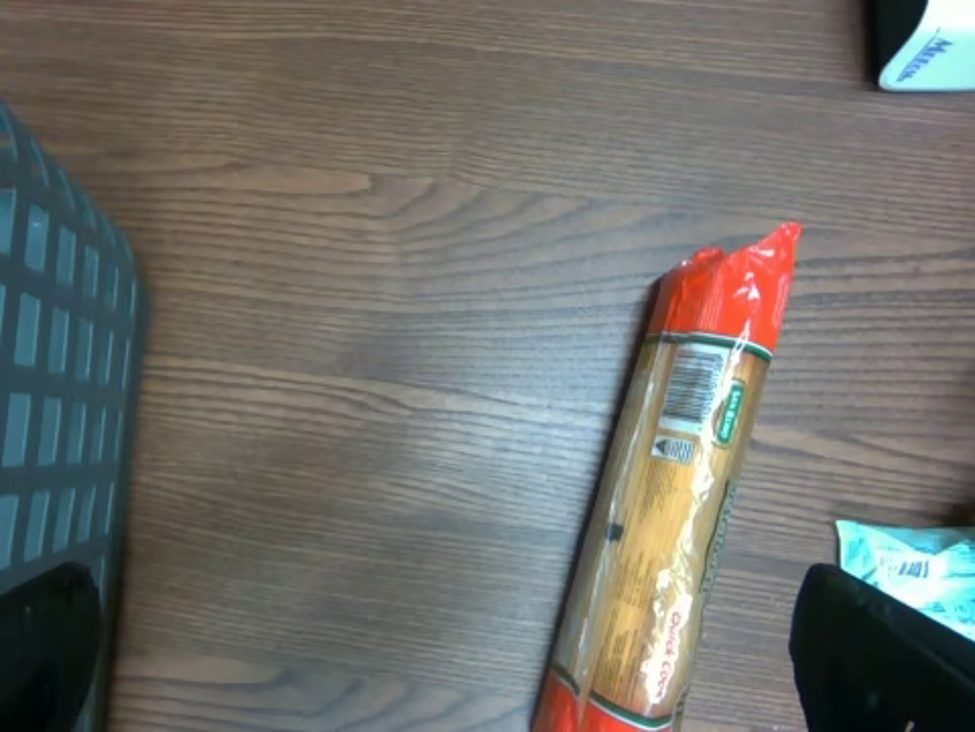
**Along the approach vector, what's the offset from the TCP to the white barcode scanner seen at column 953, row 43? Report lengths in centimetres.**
32.4

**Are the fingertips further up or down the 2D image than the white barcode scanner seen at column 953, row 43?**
down

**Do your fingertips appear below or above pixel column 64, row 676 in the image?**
above

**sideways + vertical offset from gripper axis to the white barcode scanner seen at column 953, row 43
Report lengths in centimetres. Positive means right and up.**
(28.0, 7.4)

